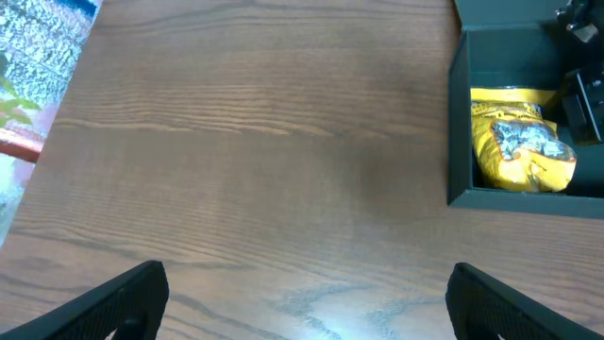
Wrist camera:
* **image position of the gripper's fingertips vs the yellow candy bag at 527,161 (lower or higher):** lower
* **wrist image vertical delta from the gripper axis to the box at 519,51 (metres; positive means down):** -0.043
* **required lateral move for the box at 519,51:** right
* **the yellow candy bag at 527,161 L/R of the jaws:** right
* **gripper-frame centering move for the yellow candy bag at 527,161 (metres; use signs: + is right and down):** (0.207, 0.044)
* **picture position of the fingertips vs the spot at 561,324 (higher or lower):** higher
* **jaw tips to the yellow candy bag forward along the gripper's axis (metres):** 0.187
